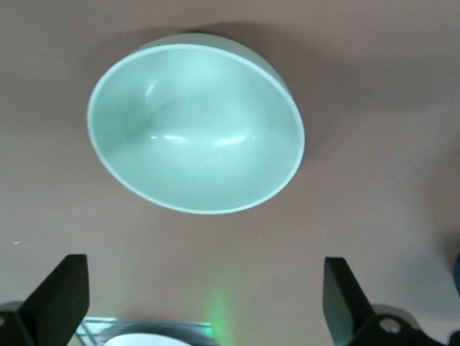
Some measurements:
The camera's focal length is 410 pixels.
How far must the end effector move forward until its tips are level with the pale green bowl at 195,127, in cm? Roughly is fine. 14
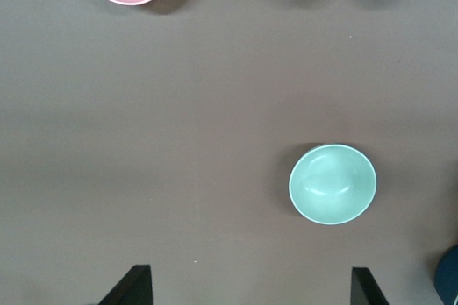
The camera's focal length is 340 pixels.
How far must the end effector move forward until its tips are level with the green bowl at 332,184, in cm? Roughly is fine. 40
